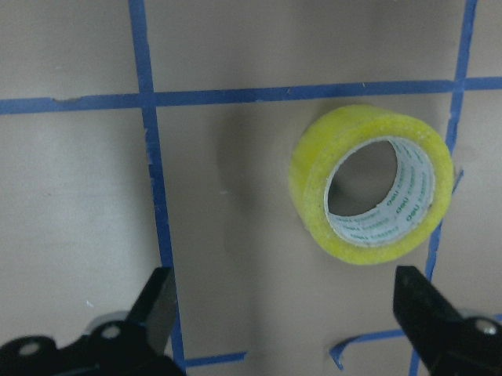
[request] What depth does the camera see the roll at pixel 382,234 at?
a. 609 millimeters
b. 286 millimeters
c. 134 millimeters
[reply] b
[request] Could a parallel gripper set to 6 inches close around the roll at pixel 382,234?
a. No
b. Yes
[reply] b
